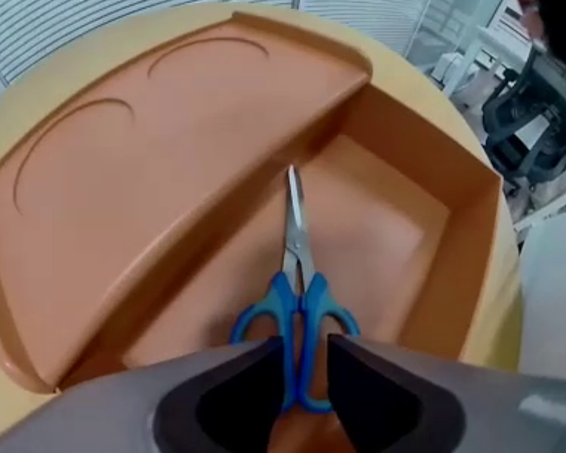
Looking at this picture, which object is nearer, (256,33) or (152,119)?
(152,119)

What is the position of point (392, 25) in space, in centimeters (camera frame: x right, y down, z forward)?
(67.9, -133.2, 106.5)

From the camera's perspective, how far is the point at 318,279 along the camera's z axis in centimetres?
12.9

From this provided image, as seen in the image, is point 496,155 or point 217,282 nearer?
point 217,282

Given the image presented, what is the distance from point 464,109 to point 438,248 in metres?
2.069

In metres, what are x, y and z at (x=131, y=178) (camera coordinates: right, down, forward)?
(-0.068, -0.021, 0.092)

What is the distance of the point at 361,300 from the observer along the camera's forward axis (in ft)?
0.433

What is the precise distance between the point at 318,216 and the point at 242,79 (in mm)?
102

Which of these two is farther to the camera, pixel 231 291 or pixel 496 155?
pixel 496 155

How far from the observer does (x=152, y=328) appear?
112 millimetres

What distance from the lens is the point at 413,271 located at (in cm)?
14.0

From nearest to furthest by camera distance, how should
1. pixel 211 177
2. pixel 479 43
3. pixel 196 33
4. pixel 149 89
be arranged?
1. pixel 211 177
2. pixel 149 89
3. pixel 196 33
4. pixel 479 43

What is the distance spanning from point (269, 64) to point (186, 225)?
0.402ft

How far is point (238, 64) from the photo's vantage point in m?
0.133

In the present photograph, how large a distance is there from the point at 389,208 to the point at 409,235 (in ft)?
0.083

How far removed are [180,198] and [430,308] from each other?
147 mm

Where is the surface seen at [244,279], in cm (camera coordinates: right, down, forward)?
(-2.3, 3.1, 12.8)

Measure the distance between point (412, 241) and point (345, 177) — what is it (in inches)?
2.80

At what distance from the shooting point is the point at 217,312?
0.390ft

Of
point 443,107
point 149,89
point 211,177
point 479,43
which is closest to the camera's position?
point 211,177

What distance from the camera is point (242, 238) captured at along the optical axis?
0.137 metres

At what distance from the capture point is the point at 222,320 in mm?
117

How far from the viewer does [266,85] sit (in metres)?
0.123
